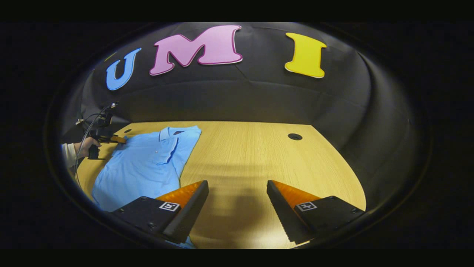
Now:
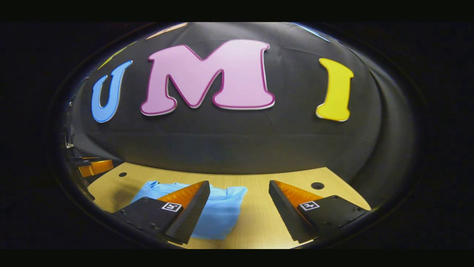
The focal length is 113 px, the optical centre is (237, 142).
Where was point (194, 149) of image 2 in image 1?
[185, 96]
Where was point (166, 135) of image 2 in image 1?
[166, 88]
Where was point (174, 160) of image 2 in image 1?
[171, 108]
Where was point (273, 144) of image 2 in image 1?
[246, 89]
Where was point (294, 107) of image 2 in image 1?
[261, 61]
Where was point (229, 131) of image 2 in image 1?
[210, 79]
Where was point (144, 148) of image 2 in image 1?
[149, 103]
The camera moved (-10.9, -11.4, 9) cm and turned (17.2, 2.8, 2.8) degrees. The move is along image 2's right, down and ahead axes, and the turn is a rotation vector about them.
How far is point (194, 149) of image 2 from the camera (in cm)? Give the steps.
Match in image 1: (185, 96)
Lens distortion: too large to triangulate
Depth ≈ 35.3 cm
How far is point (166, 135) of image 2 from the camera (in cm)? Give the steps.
Match in image 1: (166, 88)
Lens distortion: too large to triangulate
Depth ≈ 31.6 cm
